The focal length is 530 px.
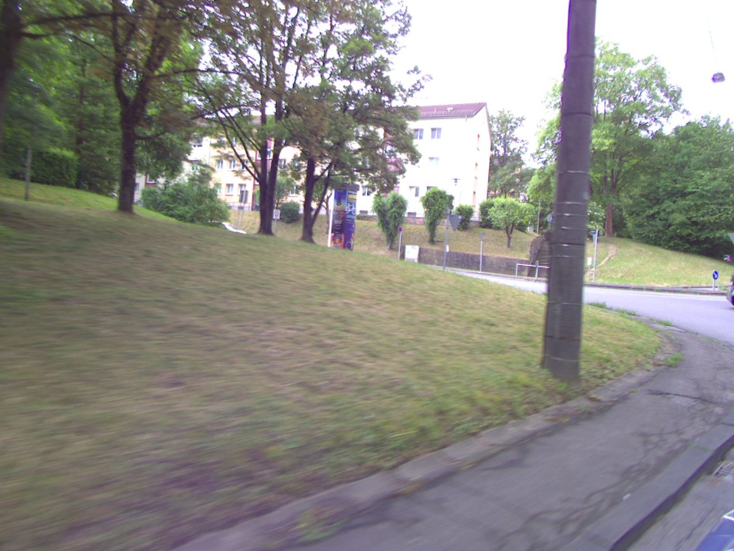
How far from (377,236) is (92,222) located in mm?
37187

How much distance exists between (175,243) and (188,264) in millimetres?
2428

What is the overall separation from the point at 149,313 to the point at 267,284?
2.36 metres

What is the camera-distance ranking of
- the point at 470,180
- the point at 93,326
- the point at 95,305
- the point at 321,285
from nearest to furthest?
the point at 93,326 < the point at 95,305 < the point at 321,285 < the point at 470,180

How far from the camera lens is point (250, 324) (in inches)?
206

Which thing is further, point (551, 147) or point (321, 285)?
point (551, 147)

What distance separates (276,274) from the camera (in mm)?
8287

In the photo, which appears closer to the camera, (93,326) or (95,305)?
(93,326)

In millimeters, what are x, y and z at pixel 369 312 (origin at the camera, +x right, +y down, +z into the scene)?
(12, 444, 6753)

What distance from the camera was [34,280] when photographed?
5.43 meters

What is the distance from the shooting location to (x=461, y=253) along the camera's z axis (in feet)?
143

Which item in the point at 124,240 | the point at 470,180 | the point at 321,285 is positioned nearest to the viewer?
the point at 321,285

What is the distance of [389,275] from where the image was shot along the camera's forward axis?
10.9 metres

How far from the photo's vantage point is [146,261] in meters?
7.52

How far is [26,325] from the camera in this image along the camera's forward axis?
4.16 meters

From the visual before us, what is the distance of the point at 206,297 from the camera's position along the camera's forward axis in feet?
19.7

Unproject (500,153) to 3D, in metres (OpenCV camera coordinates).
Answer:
(18.07, -16.05, 74.12)

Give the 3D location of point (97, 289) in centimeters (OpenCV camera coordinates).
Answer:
(-295, 15, 555)

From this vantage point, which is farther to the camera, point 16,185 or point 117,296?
point 16,185

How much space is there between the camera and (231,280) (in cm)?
726

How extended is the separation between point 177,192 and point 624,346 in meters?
35.8

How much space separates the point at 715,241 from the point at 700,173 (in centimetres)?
633

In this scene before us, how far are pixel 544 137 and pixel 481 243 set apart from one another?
1787 cm
